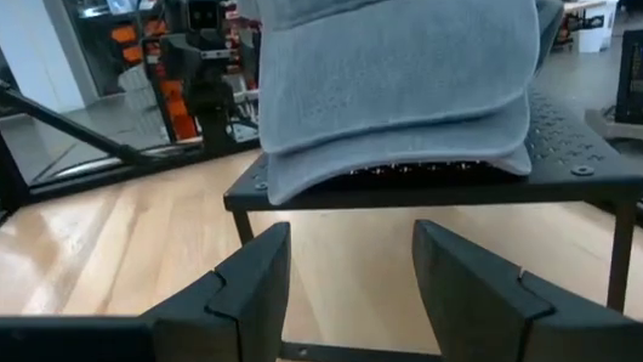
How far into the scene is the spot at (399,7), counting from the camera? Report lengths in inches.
From the lens, the spot at (399,7) is about 7.2 in away.
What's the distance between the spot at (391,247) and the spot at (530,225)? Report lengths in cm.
The segment joining the spot at (391,247) and the spot at (530,225) has a length of 13.9 cm.
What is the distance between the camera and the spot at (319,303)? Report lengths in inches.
The spot at (319,303) appears at a camera distance of 13.4 in.
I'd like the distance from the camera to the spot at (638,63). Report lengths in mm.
The range from the camera to the spot at (638,63) is 2021 mm.
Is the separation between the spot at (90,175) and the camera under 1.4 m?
Yep
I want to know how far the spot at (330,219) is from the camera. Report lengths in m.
The distance from the camera to the spot at (330,219) is 0.463 m.
